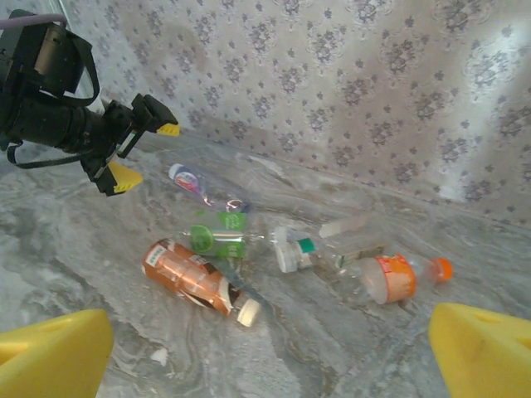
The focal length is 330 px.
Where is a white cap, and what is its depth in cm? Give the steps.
Location: (250, 310)
Edge pixels: (243, 324), (254, 300)
Size in pixels = sqrt((254 - 243)^2 + (324 - 300)^2) = 26 px
Physical size: about 3.2 cm
Depth = focal length * physical size / size in pixels = 330 * 3.2 / 26 = 40.6 cm
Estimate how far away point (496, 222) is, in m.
0.532
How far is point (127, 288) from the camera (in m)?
0.456
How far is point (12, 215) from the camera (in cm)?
56.8
